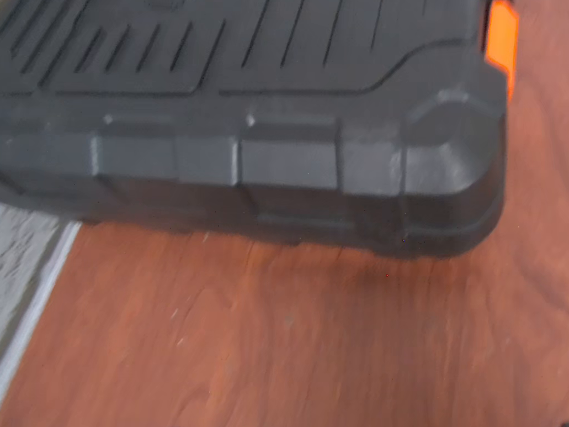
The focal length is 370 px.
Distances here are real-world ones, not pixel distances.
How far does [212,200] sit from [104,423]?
13.1 centimetres

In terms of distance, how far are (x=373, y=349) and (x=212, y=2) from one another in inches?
6.36

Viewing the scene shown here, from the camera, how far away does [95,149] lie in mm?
170

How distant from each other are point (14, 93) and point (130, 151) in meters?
0.08

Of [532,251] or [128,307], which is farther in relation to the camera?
[128,307]

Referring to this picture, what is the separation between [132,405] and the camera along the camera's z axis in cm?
20.7

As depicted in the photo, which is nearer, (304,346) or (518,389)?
(518,389)

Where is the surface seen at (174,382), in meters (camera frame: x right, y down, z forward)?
(-0.051, 0.079, 0.201)

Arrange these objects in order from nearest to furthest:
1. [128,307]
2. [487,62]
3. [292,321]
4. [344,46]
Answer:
[487,62], [344,46], [292,321], [128,307]

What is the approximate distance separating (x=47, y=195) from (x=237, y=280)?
95 mm

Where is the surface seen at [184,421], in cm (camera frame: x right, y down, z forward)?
(-4.5, 9.2, 18.9)

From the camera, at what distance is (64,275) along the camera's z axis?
271mm

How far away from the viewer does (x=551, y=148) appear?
0.17 meters

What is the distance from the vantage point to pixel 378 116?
116mm

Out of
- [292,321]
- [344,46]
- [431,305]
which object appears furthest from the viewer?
[292,321]

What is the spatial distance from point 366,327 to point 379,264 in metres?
0.03

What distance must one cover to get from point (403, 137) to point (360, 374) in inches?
4.08

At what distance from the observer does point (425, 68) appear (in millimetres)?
117

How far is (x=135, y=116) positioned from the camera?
16.4cm

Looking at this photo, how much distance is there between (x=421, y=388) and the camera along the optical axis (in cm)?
14.8

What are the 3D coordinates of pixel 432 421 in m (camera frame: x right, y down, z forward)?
(0.061, 0.081, 0.141)

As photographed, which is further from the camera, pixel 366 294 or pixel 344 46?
pixel 366 294

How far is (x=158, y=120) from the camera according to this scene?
0.16 m
